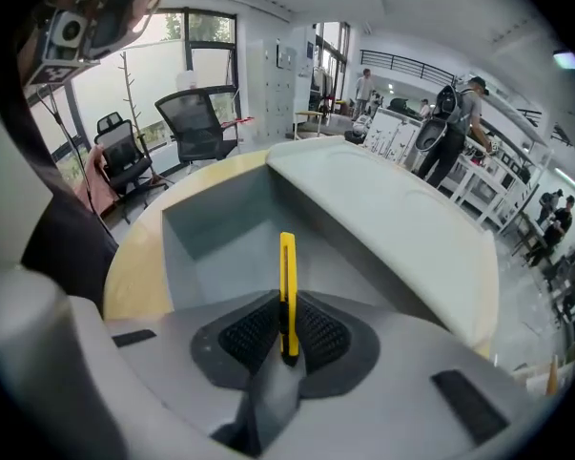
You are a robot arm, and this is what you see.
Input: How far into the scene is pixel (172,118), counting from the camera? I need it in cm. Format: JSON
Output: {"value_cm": 81.5}
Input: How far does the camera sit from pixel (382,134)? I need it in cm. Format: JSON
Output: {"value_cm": 22.3}
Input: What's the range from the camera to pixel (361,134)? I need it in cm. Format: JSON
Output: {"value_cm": 150.8}
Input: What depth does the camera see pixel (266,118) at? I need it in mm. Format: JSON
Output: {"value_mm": 2260}
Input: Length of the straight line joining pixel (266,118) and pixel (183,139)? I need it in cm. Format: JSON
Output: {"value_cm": 189.8}
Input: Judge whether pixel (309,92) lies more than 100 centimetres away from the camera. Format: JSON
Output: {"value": true}
